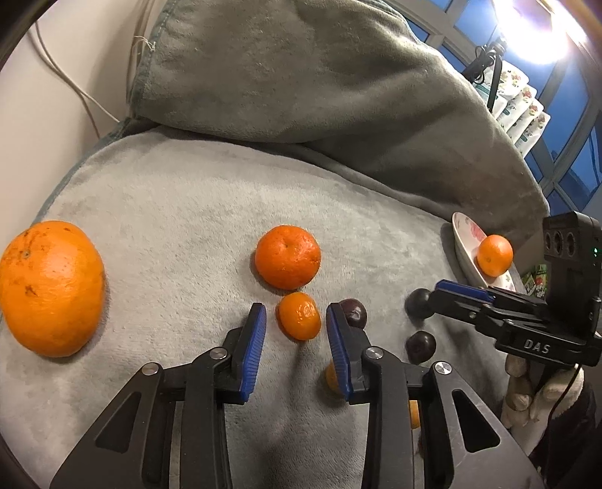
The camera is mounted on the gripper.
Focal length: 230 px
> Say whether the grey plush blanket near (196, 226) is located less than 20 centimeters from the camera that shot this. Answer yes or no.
Yes.
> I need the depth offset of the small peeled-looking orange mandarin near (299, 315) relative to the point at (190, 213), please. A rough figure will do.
-3 centimeters.
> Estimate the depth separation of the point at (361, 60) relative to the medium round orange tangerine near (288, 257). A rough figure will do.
3 centimeters.
